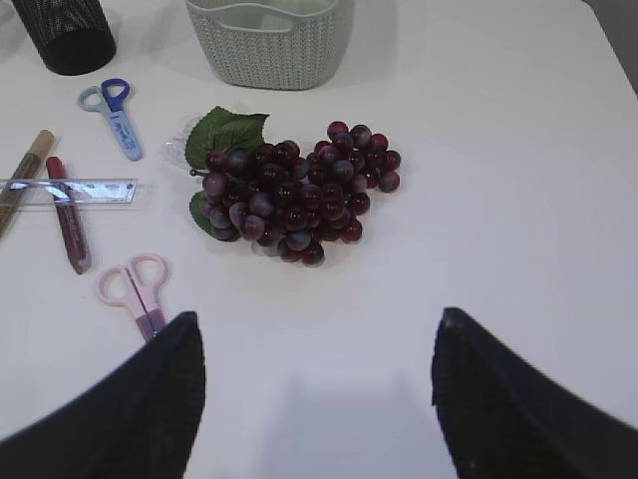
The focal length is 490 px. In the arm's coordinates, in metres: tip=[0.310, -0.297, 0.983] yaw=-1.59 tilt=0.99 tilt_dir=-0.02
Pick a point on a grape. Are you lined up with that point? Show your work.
Grape: pixel (294, 191)
Where the gripper would land if lowered vertically: (310, 448)
Error right in the picture ≈ -0.010 m
Error up in the picture ≈ 0.162 m
Picture right, in the arm's axes = (cos(yaw), sin(yaw)) = (cos(-1.59), sin(-1.59)) = (-0.019, -1.000)
Picture up, in the arm's axes = (-sin(yaw), cos(yaw)) = (1.000, -0.019)
Move = error right * picture right + error up * picture up = -0.010 * (-0.019, -1.000) + 0.162 * (1.000, -0.019) = (0.162, 0.007) m
Target = tip + move = (0.310, -0.297) + (0.162, 0.007) = (0.472, -0.290) m
Distance to move = sqrt(0.162^2 + 0.007^2) = 0.162 m
Lined up (within 0.02 m)? 0.162 >= 0.02, so no
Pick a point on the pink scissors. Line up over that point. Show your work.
Pink scissors: pixel (135, 289)
Where the gripper would land if lowered vertically: (310, 448)
Error right in the picture ≈ -0.131 m
Error up in the picture ≈ 0.113 m
Picture right, in the arm's axes = (cos(yaw), sin(yaw)) = (cos(-1.59), sin(-1.59)) = (-0.019, -1.000)
Picture up, in the arm's axes = (-sin(yaw), cos(yaw)) = (1.000, -0.019)
Move = error right * picture right + error up * picture up = -0.131 * (-0.019, -1.000) + 0.113 * (1.000, -0.019) = (0.115, 0.129) m
Target = tip + move = (0.310, -0.297) + (0.115, 0.129) = (0.425, -0.168) m
Distance to move = sqrt(0.115^2 + 0.129^2) = 0.173 m
Already lined up (within 0.02 m)? 0.173 >= 0.02, so no
